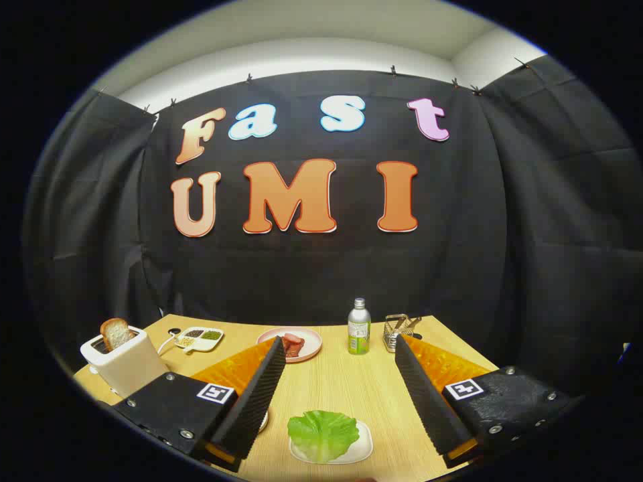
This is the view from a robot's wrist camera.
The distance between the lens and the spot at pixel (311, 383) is 42.7 cm.
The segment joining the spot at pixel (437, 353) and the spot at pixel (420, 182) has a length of 86.3 cm.
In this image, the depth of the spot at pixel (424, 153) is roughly 79.8 cm.
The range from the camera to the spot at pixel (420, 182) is 80.9 cm.
